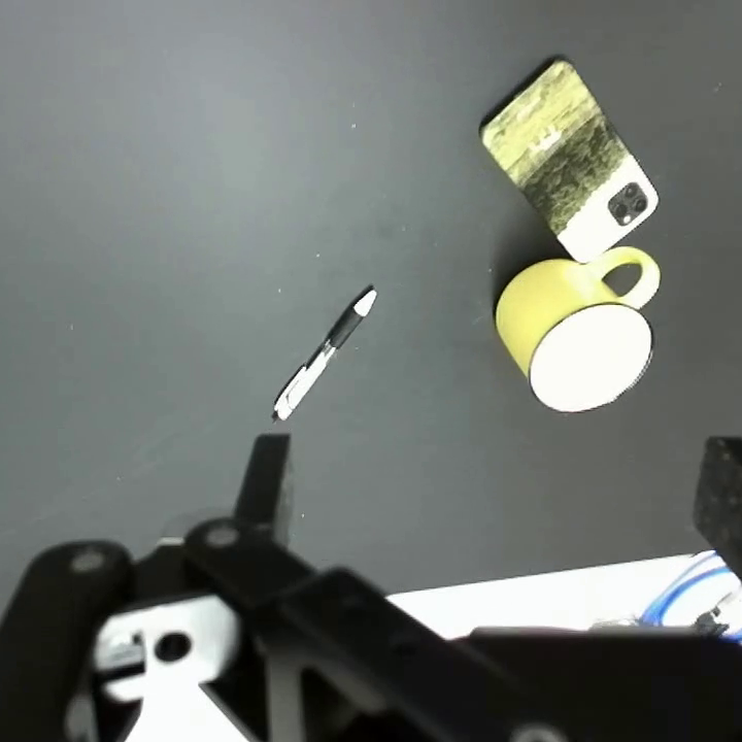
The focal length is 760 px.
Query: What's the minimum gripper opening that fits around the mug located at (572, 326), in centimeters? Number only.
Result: 10.2
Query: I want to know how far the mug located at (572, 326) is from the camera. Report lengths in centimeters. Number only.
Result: 52.7
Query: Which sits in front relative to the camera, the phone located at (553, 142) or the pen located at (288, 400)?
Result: phone
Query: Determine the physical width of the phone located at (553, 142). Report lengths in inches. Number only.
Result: 2.9
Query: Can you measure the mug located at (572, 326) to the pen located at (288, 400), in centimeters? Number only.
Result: 23.0
